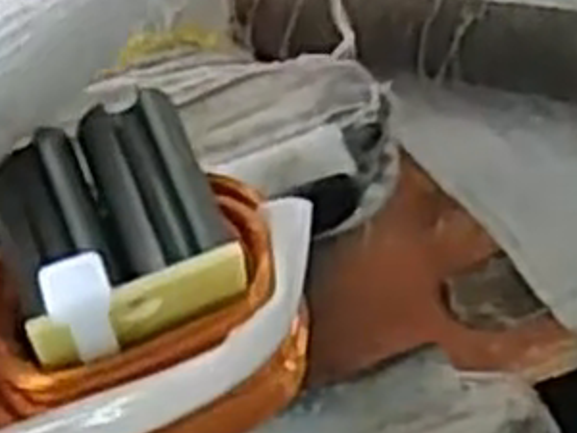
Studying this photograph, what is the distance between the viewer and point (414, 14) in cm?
40.5

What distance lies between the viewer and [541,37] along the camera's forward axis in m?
0.404

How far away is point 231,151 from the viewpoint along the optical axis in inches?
10.59

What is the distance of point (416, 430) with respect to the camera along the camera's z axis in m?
0.248

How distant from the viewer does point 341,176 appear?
0.875 feet

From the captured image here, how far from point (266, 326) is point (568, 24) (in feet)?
0.759

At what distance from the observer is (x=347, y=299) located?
39.8 cm

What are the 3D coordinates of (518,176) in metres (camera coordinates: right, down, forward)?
(0.066, -0.012, 0.415)

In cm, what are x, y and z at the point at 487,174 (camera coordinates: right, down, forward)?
(5.7, -1.2, 41.4)

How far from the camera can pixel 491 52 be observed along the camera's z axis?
0.404 m

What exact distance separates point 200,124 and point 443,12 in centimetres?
15.0

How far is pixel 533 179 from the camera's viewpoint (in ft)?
1.360

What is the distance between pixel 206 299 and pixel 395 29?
22.4 cm

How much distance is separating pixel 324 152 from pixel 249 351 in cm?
7.4

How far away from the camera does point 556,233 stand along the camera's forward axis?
1.336ft

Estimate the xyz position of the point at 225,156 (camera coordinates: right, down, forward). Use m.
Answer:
(-0.012, -0.011, 0.269)
